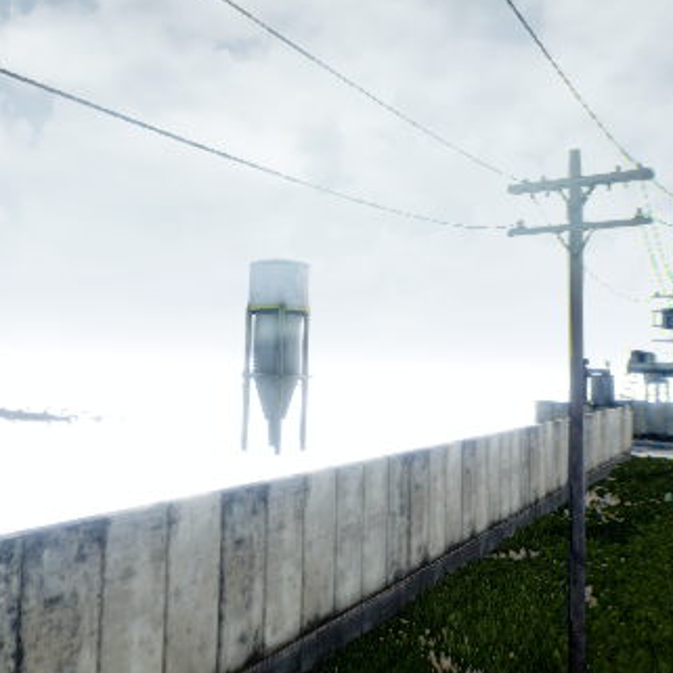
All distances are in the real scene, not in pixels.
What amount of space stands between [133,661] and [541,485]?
22.0 m

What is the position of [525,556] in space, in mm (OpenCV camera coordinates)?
(5803, 7060, 22845)

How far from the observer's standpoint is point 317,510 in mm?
13226

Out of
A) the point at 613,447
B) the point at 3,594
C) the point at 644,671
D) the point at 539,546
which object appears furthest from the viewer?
the point at 613,447

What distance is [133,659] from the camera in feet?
29.5

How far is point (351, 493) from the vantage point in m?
14.4

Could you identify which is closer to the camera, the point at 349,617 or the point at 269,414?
the point at 349,617

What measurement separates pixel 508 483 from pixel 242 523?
15.2m

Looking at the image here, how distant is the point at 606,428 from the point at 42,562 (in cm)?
3837

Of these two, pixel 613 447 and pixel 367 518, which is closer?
pixel 367 518

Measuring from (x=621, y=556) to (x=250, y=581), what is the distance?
579 inches

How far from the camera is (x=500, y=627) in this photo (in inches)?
594

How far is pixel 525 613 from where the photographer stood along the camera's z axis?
16299 mm

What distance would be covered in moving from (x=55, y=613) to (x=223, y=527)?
3.23m

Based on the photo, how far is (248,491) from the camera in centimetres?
1126

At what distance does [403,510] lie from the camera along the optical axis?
16.7m

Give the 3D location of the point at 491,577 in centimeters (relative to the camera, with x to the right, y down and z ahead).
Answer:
(402, 656, 1927)

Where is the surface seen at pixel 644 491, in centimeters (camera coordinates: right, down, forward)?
(1426, 739, 3462)

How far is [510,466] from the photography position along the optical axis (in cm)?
2450

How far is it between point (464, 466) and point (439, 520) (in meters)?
2.30

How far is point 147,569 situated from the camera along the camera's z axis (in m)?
9.22

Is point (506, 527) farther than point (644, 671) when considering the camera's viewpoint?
Yes

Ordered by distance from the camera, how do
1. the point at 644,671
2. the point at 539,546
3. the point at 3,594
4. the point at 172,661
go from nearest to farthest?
the point at 3,594 < the point at 172,661 < the point at 644,671 < the point at 539,546
